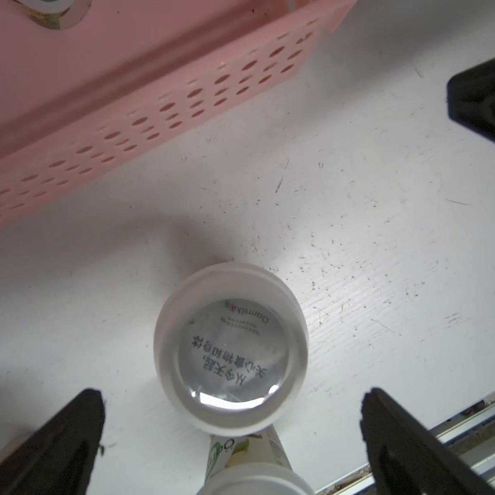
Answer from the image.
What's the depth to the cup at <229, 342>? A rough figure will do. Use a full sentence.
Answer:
The distance between the lens and the cup at <229, 342> is 12 centimetres.
